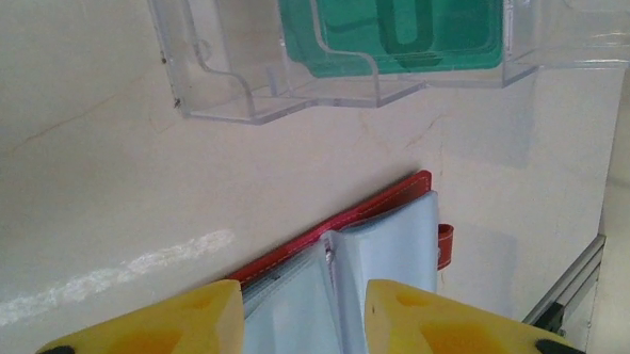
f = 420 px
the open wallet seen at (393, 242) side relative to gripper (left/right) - right
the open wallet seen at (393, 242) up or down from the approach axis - down
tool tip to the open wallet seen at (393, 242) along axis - 85 millimetres
